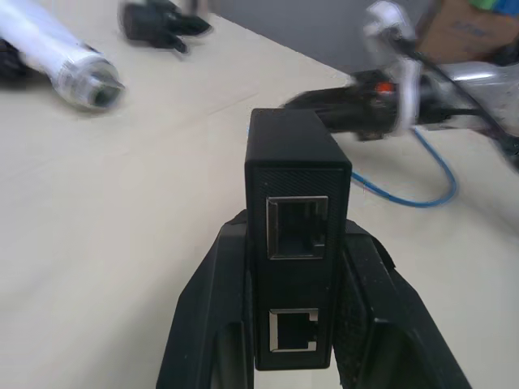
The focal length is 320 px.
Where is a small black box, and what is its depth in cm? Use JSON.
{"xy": [298, 170], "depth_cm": 6.4}
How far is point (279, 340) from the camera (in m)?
0.078
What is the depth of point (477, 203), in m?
0.356
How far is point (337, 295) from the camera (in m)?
0.072
